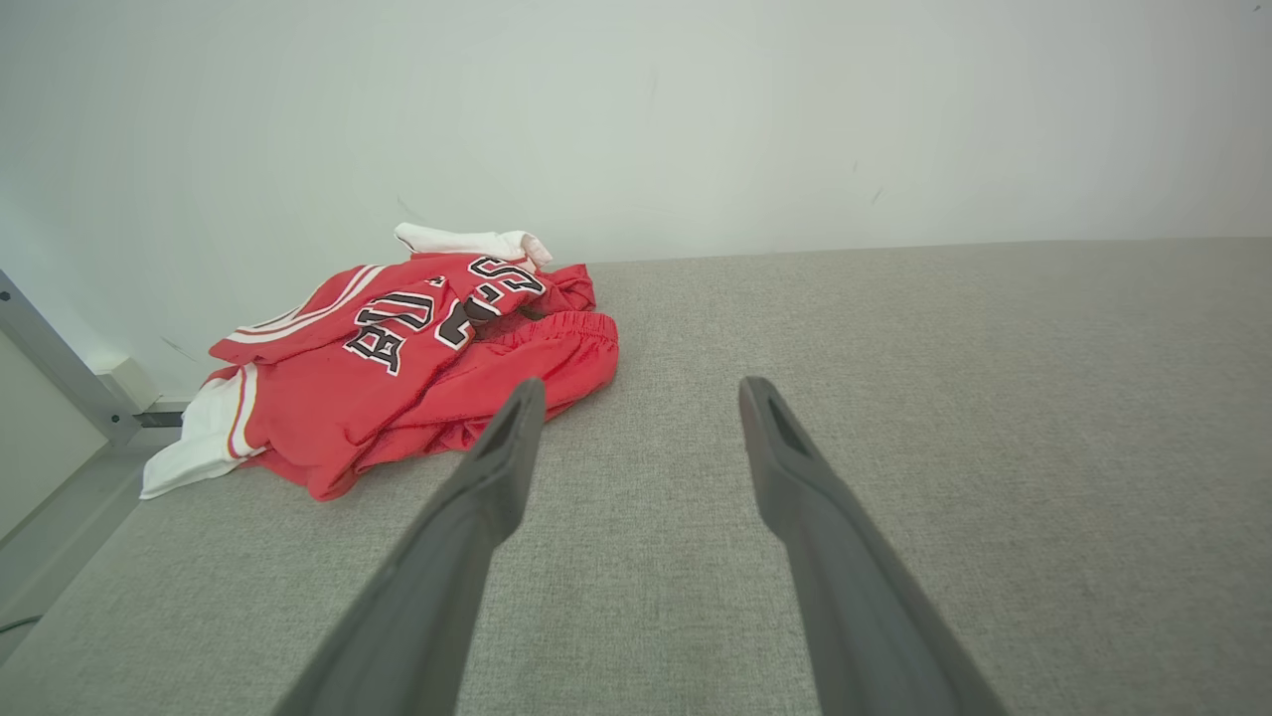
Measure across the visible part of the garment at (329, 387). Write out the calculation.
Actual size: about 32.5 cm
Endpoints: (160, 452), (590, 289)
Size in pixels = sqrt((590 - 160)^2 + (452 - 289)^2) = 460 px
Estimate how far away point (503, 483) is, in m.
0.083
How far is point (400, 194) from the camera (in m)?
0.604
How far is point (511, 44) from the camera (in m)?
0.511
